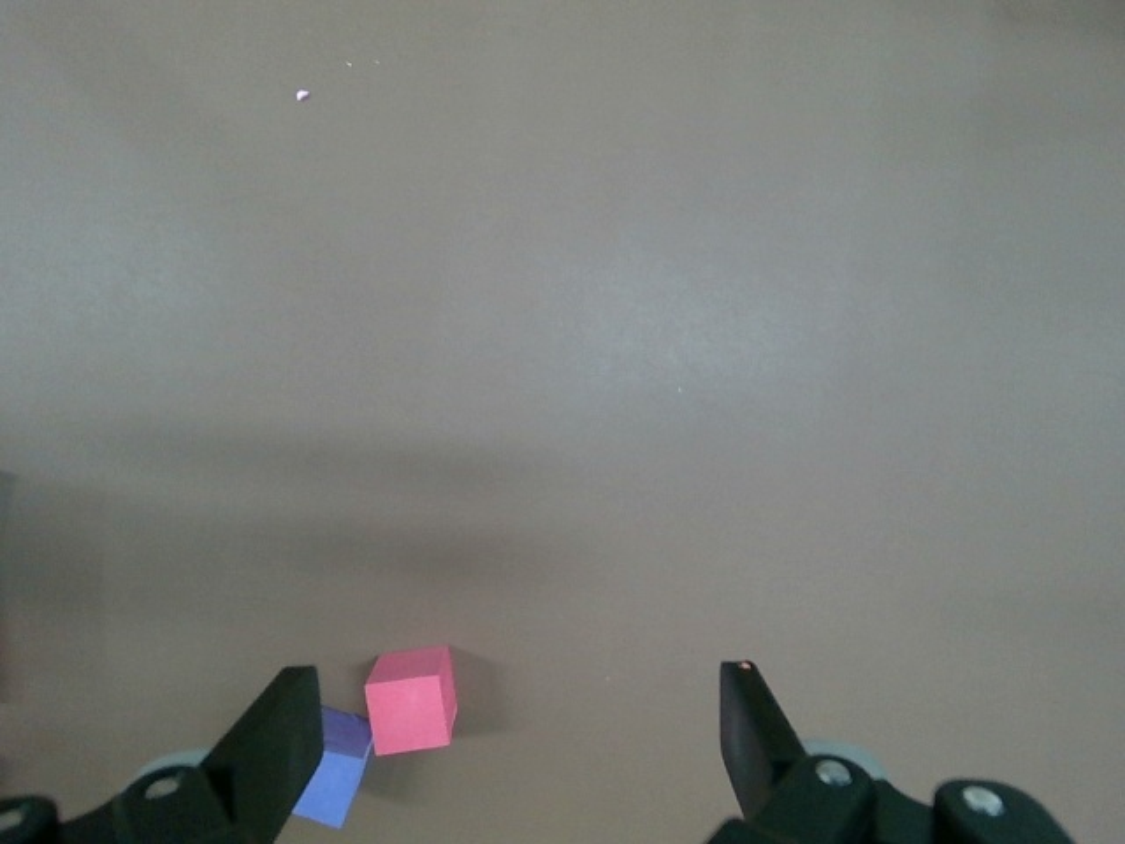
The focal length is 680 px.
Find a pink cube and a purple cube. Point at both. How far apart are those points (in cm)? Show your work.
Pink cube: pixel (412, 698), depth: about 52.8 cm
Purple cube: pixel (329, 792), depth: about 53.5 cm
Offset across the image: about 10.3 cm
Depth offset = 53.5 - 52.8 = 0.7 cm
Distance = sqrt(offset across the image^2 + depth offset^2) = sqrt(10.3^2 + 0.7^2) = 10.3 cm
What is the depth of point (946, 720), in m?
0.596
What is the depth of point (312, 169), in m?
0.557
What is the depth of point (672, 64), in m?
0.553
